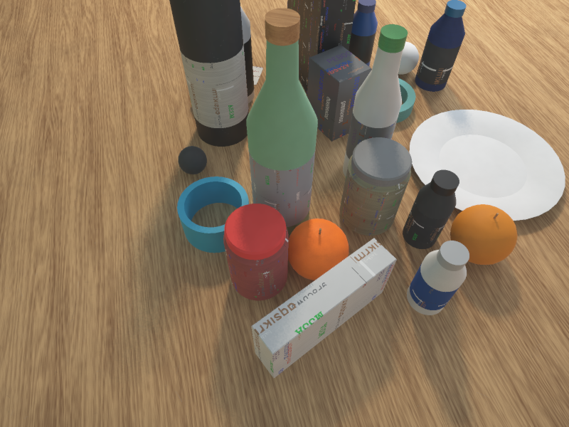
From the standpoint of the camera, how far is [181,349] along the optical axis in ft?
1.619

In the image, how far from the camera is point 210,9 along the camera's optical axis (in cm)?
50.4

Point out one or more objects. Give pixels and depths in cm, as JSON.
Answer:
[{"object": "bottle", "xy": [378, 92], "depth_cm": 51.6}, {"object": "ball", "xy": [192, 160], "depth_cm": 61.9}, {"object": "box", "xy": [321, 307], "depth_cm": 43.4}]

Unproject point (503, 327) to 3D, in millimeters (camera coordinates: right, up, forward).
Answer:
(266, -137, 513)

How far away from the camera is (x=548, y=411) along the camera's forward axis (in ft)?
1.501

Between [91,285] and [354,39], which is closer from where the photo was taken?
[91,285]

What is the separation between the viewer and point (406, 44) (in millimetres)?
761

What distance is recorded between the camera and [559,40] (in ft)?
2.861

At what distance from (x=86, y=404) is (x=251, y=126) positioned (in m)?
0.348

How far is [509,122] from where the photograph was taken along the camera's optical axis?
70.5 cm

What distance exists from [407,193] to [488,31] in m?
0.500

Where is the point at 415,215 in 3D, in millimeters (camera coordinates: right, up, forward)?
(166, -2, 537)

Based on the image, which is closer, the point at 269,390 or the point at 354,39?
the point at 269,390

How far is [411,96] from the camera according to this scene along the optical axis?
727 millimetres

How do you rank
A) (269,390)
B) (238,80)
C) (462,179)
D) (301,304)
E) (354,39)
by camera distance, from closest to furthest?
(301,304)
(269,390)
(238,80)
(462,179)
(354,39)

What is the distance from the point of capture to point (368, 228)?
0.568m

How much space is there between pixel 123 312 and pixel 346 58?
1.553 ft

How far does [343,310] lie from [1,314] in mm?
415
